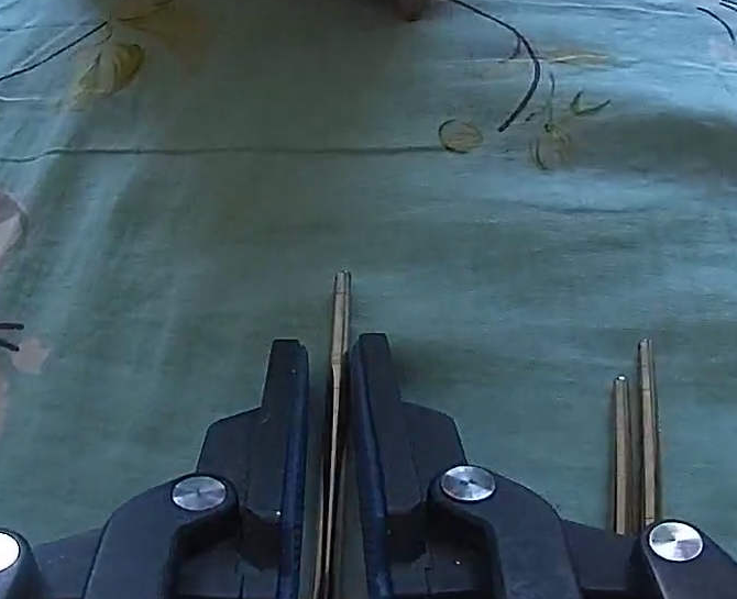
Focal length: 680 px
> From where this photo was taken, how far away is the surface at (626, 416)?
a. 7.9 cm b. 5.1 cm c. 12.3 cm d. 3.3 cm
c. 12.3 cm
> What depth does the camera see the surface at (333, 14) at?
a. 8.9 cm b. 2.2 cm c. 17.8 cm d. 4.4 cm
c. 17.8 cm
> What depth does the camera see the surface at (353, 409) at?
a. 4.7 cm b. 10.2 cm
b. 10.2 cm
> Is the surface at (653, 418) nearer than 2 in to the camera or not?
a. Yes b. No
b. No
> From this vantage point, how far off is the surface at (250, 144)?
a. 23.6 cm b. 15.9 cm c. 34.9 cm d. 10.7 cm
b. 15.9 cm
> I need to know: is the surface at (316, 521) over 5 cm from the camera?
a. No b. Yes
b. Yes
